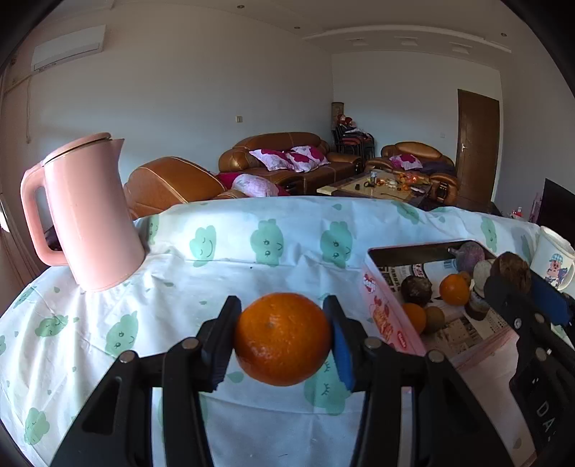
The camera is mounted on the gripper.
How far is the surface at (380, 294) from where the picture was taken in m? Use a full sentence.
The range from the camera to the surface at (380, 294) is 0.2 m.
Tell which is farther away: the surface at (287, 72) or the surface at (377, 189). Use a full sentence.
Given the surface at (287, 72) and the surface at (377, 189), the farther one from the lens is the surface at (287, 72).
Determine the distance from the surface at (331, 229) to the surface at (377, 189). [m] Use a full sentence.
The straight-line distance between the surface at (331, 229) and the surface at (377, 189) is 1.6 m.
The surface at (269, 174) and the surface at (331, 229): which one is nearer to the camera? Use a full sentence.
Depth-wise, of the surface at (269, 174) and the surface at (331, 229), the nearer is the surface at (331, 229).
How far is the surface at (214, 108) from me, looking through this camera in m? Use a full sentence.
Looking through the camera, the surface at (214, 108) is about 2.2 m away.
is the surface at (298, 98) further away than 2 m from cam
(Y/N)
Y.
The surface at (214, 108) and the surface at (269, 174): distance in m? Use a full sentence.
The surface at (214, 108) and the surface at (269, 174) sit about 1.2 m from each other.
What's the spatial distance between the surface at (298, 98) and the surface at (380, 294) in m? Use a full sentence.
The distance of the surface at (298, 98) from the surface at (380, 294) is about 3.9 m.
